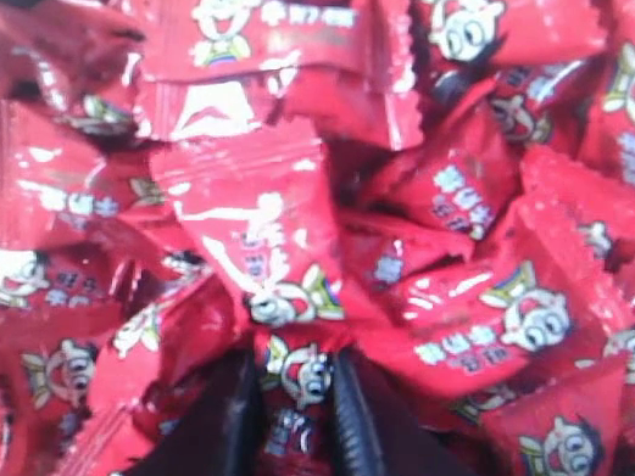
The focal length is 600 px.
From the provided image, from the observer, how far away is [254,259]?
0.298 ft

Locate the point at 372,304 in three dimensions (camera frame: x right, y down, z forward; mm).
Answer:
(9, 11, 97)

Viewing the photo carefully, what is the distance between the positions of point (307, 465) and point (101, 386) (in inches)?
1.59

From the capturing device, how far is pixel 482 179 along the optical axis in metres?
0.107

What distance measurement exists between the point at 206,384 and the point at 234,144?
40mm

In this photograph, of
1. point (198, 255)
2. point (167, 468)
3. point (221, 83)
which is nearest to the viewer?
point (167, 468)

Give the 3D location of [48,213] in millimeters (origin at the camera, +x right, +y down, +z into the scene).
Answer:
(-52, -5, 116)

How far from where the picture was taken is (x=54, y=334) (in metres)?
0.113

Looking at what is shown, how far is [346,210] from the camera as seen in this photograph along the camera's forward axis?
110 mm

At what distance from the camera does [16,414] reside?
10.9cm

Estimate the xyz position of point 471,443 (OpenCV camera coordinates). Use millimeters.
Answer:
(28, 38, 112)

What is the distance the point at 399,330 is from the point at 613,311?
0.119ft

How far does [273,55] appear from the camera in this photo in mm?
92

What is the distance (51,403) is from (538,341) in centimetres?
8.8

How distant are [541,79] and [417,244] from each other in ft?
0.115

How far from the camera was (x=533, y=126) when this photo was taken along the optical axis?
0.109 metres

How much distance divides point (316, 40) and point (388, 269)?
4.3cm

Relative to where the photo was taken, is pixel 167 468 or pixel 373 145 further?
pixel 373 145

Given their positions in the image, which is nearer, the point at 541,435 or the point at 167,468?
the point at 167,468

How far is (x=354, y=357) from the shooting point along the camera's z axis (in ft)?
0.362

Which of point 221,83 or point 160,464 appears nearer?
point 160,464

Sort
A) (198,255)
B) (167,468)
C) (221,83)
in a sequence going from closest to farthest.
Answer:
(167,468) < (221,83) < (198,255)

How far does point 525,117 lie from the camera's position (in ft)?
0.355
